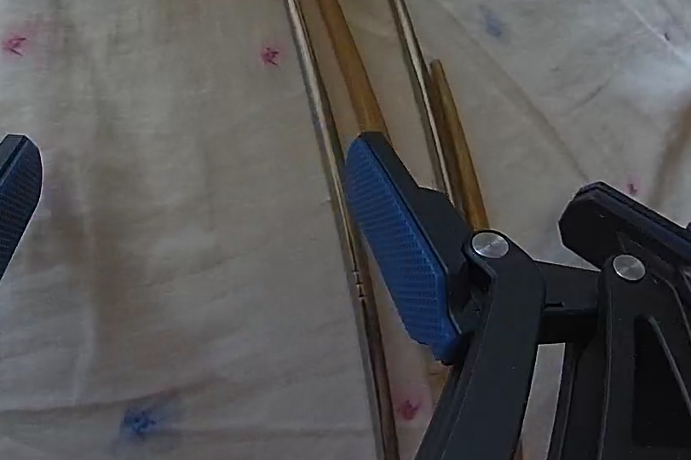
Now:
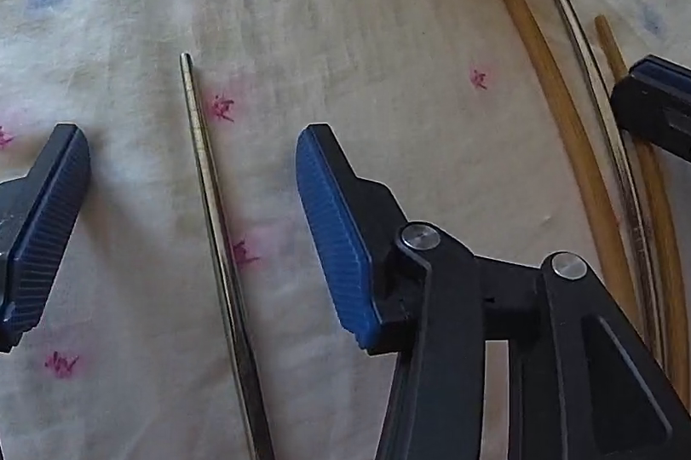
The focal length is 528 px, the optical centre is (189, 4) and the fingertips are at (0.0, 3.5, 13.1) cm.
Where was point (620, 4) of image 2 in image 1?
[457, 7]
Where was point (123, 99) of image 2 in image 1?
out of view
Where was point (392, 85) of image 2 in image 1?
[175, 50]
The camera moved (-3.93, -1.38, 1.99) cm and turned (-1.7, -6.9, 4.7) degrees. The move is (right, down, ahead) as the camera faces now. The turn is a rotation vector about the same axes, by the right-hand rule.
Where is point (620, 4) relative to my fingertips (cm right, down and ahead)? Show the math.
In image 1: (457, 7)
Lens distortion: too large to triangulate
Depth: about 15.0 cm
Right of the camera: about 16.4 cm
Down from the camera: about 0.0 cm
From the fingertips = (right, down, depth) - fingertips = (16.4, 0.0, 15.0) - (0.0, 3.5, 13.1) = (16.4, -3.5, 1.9) cm
If I closed now, would that point be between the fingertips? no
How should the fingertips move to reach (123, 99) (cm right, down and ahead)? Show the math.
In image 1: out of view, so can't triangulate
Depth: about 13.0 cm
Right of the camera = (x - centre x) * depth / focal length = (123 - 189) * 13.0 / 528 = -1.6 cm
Down from the camera = (y - centre y) * depth / focal length = (99 - 4) * 13.0 / 528 = 2.3 cm
From the fingertips = (right, down, depth) - fingertips = (-1.6, 2.3, 13.0) - (0.0, 3.5, 13.1) = (-1.6, -1.2, -0.1) cm
If I closed now, would that point be between the fingertips? maybe
